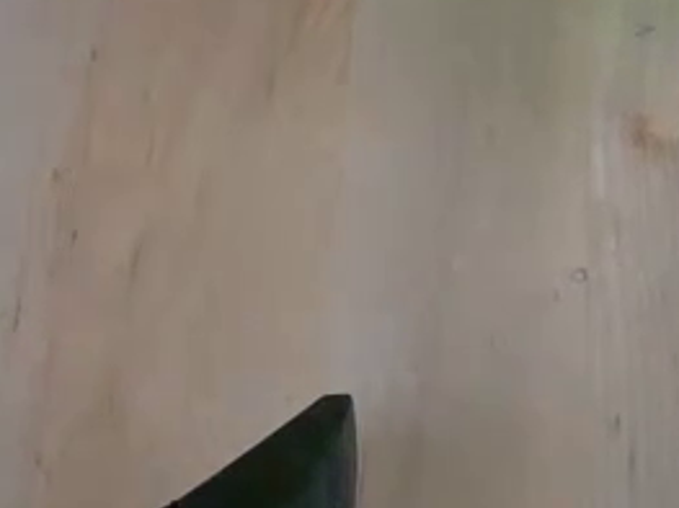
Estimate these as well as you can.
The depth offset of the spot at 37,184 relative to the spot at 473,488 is twenty millimetres.
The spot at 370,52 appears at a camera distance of one hundred fifty-four millimetres.
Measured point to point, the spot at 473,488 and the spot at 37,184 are ninety millimetres apart.
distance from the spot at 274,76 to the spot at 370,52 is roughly seventeen millimetres
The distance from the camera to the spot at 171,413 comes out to one hundred thirty-nine millimetres.
